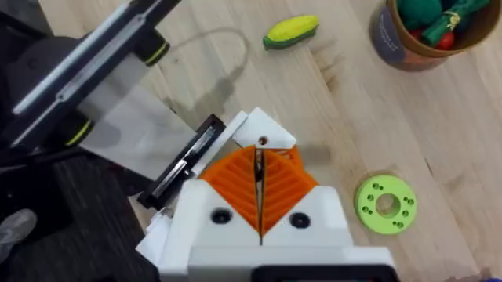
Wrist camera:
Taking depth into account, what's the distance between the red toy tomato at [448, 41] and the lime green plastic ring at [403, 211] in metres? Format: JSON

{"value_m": 0.252}

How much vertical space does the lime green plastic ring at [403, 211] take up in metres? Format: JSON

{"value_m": 0.019}

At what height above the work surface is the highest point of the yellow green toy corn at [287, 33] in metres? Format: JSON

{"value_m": 0.027}

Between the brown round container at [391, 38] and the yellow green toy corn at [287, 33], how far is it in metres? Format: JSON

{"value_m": 0.145}

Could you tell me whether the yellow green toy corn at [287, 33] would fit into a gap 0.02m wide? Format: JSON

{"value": false}

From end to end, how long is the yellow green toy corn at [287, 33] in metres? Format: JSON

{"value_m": 0.090}

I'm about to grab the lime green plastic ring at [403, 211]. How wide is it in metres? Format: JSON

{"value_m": 0.091}

